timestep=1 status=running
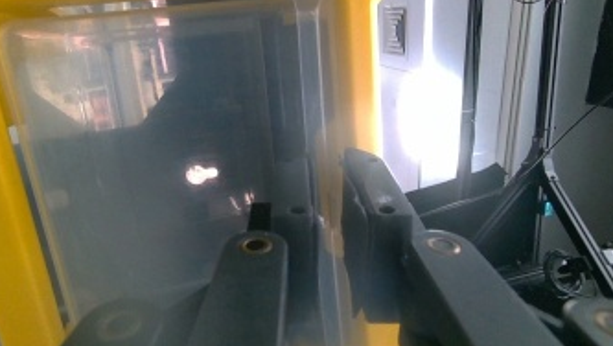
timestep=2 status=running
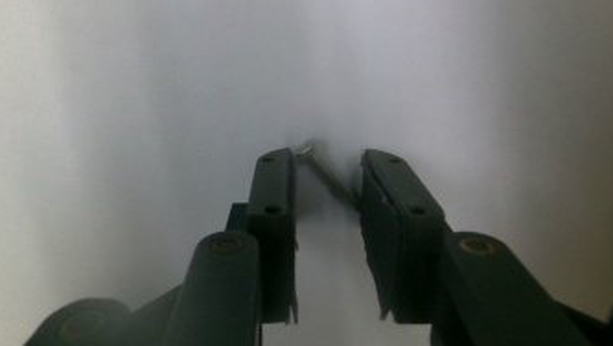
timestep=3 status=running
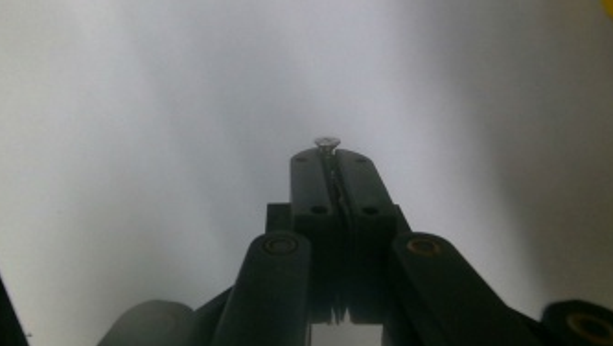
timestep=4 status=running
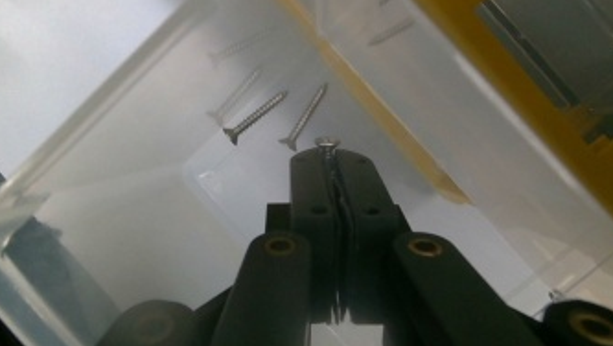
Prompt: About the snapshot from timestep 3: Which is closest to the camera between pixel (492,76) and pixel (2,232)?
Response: pixel (492,76)

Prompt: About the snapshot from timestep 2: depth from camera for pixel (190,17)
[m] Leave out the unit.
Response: 0.10

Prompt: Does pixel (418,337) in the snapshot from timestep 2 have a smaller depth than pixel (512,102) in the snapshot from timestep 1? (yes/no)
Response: Yes.

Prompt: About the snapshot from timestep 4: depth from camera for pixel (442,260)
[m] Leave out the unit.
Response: 0.07

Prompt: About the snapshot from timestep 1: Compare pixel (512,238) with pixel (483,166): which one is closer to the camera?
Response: pixel (512,238)

